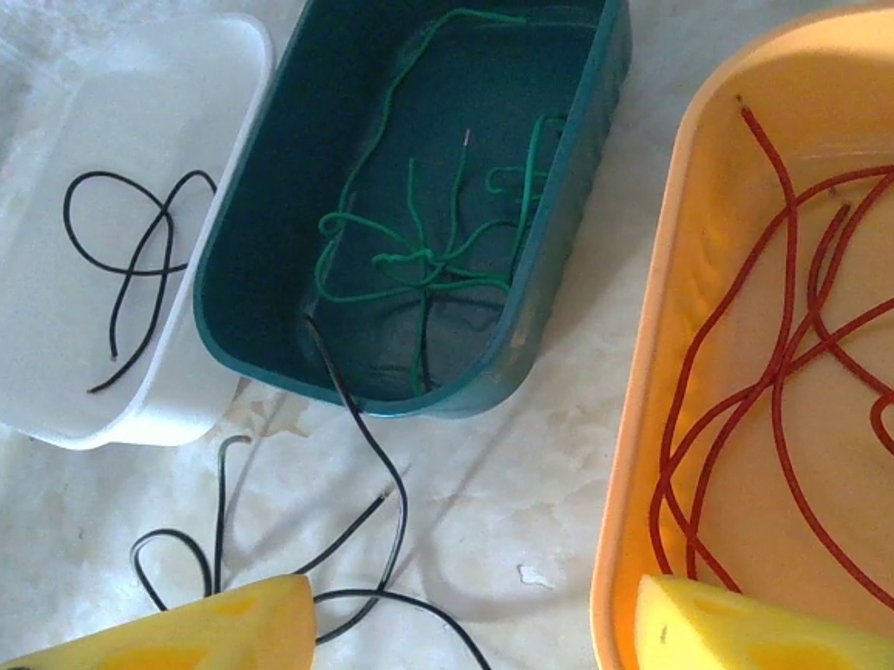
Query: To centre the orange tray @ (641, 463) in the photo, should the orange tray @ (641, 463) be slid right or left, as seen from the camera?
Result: left
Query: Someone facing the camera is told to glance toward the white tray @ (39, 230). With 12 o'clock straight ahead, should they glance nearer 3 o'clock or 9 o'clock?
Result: 3 o'clock
